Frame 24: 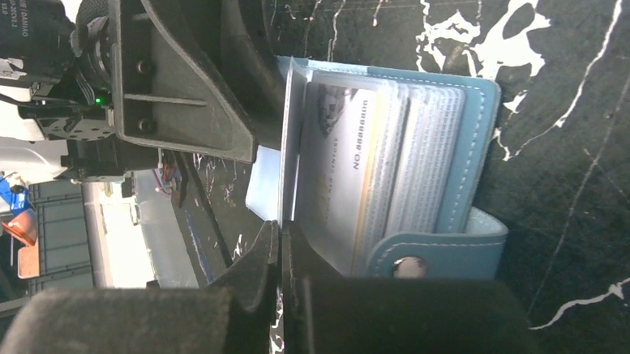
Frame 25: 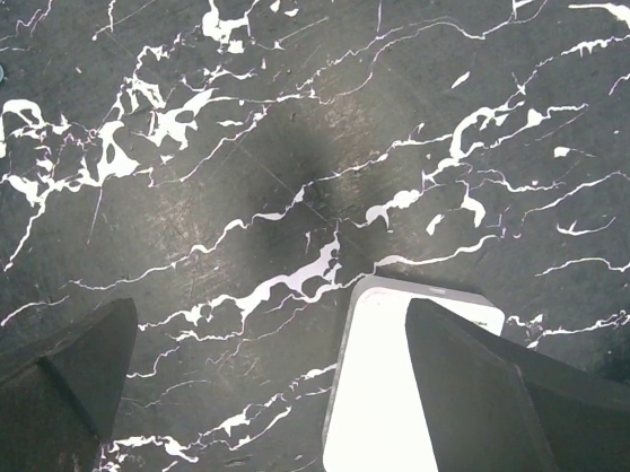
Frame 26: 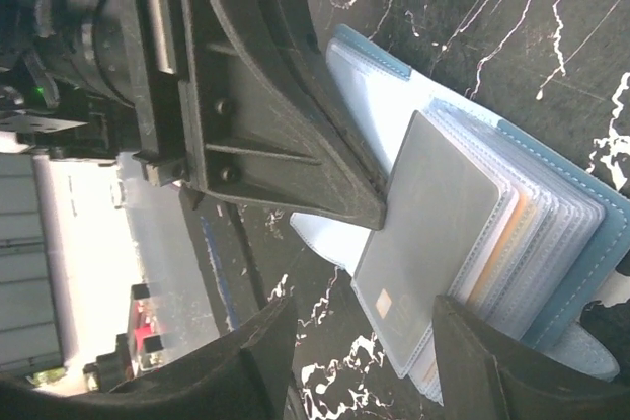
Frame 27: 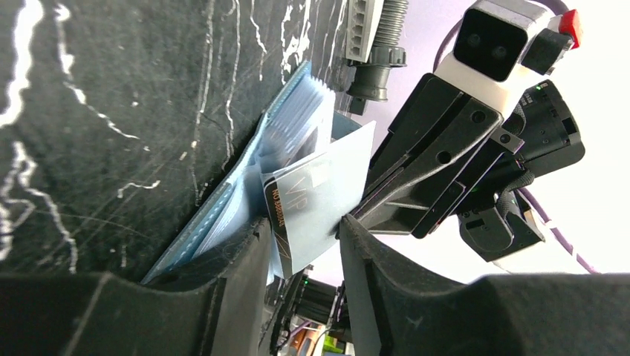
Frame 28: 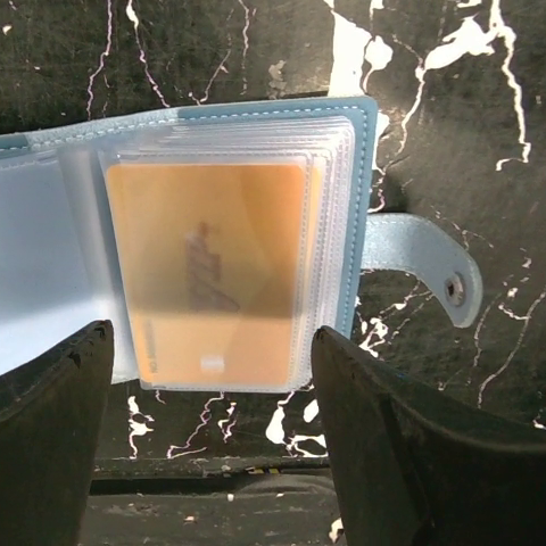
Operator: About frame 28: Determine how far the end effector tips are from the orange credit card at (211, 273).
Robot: 0.019 m, roughly.
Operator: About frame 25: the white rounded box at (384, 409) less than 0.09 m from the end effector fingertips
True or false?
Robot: false
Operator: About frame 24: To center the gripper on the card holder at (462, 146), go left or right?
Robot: I'm going with right.
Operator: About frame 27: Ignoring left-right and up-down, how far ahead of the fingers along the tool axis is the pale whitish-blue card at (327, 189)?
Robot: The pale whitish-blue card at (327, 189) is 0.010 m ahead.
